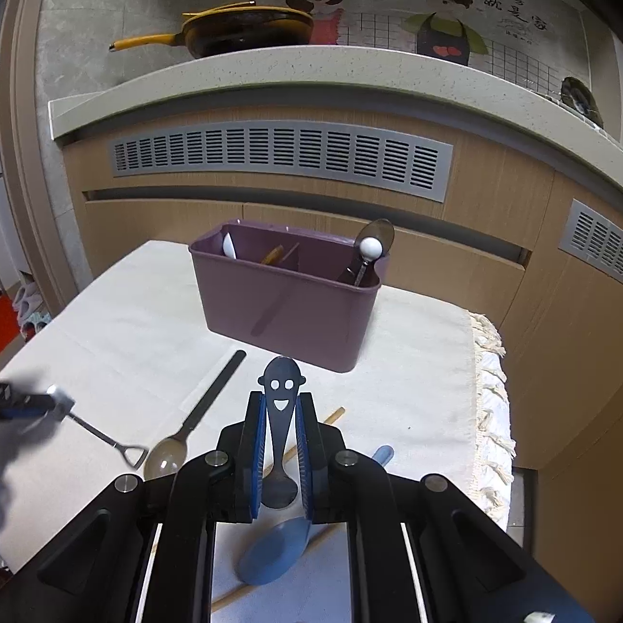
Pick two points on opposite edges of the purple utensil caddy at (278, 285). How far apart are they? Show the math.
Real size ~ 13.5 cm
Opposite edges: (260, 348), (296, 229)
Size in pixels = sqrt((296 - 260)**2 + (348 - 229)**2) = 124 px
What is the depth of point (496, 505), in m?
0.16
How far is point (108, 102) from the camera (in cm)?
35.0
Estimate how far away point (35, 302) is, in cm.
115.5
